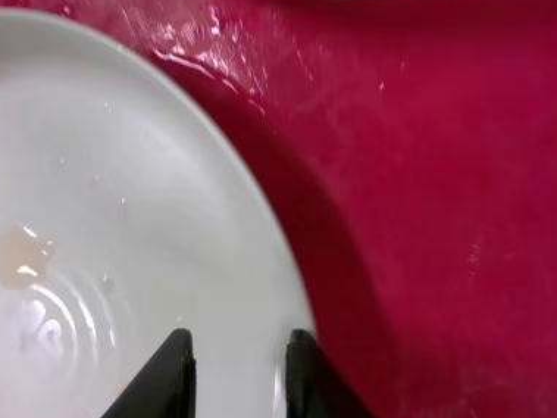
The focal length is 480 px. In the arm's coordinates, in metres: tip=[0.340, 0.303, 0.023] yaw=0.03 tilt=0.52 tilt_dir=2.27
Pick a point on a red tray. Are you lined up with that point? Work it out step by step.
Red tray: pixel (469, 125)
Going straight down, the gripper lands at: (271, 318)
Offset right in the picture ~ 0.043 m
Offset up in the picture ~ 0.046 m
Picture right, in the arm's axes = (cos(yaw), sin(yaw)) = (cos(0.03), sin(0.03)) = (1.000, 0.030)
Picture up, in the arm's axes = (-sin(yaw), cos(yaw)) = (-0.030, 1.000)
Move = offset right * picture right + offset up * picture up = 0.043 * (1.000, 0.030) + 0.046 * (-0.030, 1.000) = (0.042, 0.047) m
Target = tip + move = (0.340, 0.303) + (0.042, 0.047) = (0.382, 0.350) m
Length of the move = sqrt(0.042**2 + 0.047**2) = 0.063 m
Lined up (within 0.02 m)? 0.063 >= 0.02, so no
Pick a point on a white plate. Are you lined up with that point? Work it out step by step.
White plate: pixel (31, 221)
Going straight down, the gripper lands at: (271, 318)
Offset right in the picture ~ -0.070 m
Offset up in the picture ~ 0.020 m
Picture right, in the arm's axes = (cos(yaw), sin(yaw)) = (cos(0.03), sin(0.03)) = (1.000, 0.030)
Picture up, in the arm's axes = (-sin(yaw), cos(yaw)) = (-0.030, 1.000)
Move = offset right * picture right + offset up * picture up = -0.070 * (1.000, 0.030) + 0.020 * (-0.030, 1.000) = (-0.071, 0.018) m
Target = tip + move = (0.340, 0.303) + (-0.071, 0.018) = (0.269, 0.321) m
Length of the move = sqrt((-0.071)**2 + 0.018**2) = 0.073 m
Lined up (within 0.02 m)? 0.073 >= 0.02, so no
